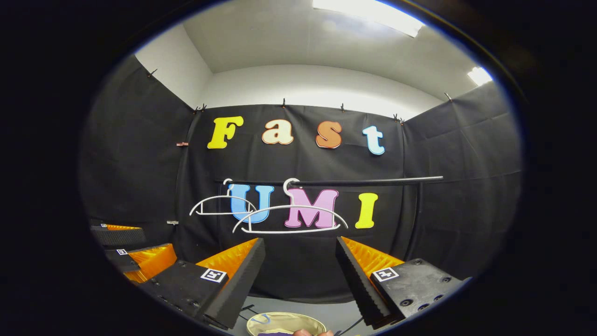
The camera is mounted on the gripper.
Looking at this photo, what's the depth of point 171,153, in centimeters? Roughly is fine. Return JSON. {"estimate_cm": 92}
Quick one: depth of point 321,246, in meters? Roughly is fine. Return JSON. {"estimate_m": 0.90}
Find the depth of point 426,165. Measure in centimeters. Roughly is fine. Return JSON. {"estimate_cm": 84}
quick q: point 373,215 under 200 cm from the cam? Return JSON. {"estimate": true}
